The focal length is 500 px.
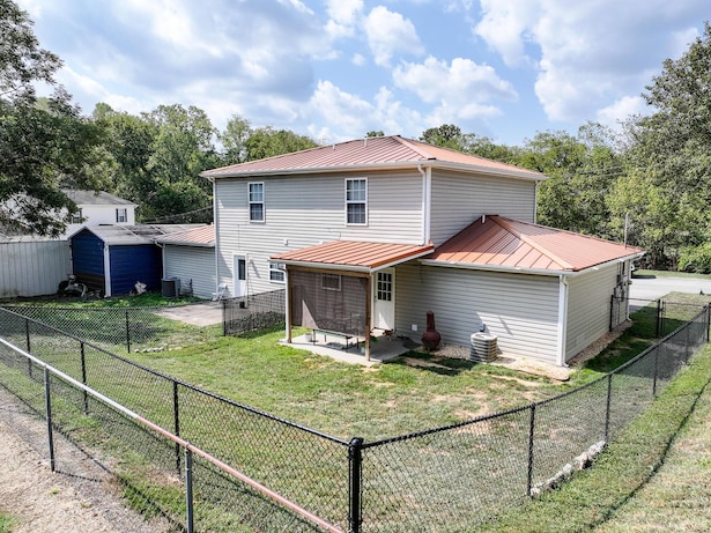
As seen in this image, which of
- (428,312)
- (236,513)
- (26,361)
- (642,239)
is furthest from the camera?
(642,239)

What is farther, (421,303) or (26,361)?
(421,303)

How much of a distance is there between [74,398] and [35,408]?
1.60 feet

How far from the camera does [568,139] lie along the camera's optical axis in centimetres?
4494

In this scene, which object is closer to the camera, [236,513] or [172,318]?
[236,513]

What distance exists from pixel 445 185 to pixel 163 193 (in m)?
32.2

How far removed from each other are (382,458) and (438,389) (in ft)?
10.7

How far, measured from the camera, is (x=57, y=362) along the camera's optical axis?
1000 cm

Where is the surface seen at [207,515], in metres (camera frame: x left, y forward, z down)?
(1.37, 4.61, 2.29)

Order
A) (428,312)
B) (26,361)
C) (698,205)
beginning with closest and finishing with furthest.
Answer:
(26,361)
(428,312)
(698,205)

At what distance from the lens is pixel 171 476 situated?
5.31m

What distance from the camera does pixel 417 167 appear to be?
41.4ft

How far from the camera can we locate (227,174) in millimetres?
17318

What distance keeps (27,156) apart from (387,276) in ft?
41.8

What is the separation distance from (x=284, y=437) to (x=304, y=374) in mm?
3495

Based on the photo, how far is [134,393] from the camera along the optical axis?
26.7ft

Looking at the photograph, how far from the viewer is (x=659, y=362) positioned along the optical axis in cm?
923

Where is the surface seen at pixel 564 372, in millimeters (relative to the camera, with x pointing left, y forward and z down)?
(-4375, 10374, 2221)

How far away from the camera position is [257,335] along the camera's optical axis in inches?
544

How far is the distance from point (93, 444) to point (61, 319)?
1084cm

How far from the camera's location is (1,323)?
11220 millimetres

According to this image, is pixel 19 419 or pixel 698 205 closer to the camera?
pixel 19 419

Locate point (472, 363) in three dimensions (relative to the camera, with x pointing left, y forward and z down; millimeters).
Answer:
(-2586, 11006, 2148)
